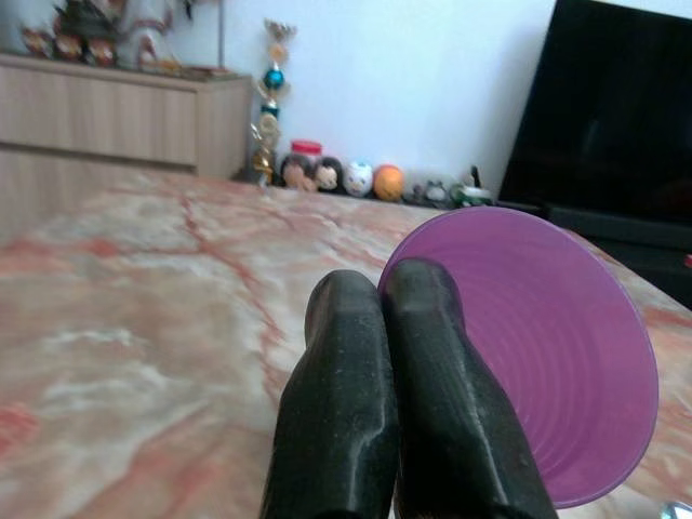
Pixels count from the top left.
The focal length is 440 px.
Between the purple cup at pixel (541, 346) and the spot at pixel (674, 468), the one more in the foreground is the purple cup at pixel (541, 346).
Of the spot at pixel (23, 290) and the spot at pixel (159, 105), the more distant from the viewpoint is the spot at pixel (159, 105).
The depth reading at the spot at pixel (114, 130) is 90 cm.
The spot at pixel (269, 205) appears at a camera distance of 75 cm.
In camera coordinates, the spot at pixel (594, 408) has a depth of 12 cm.
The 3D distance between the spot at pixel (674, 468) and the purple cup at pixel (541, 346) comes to 30 cm.
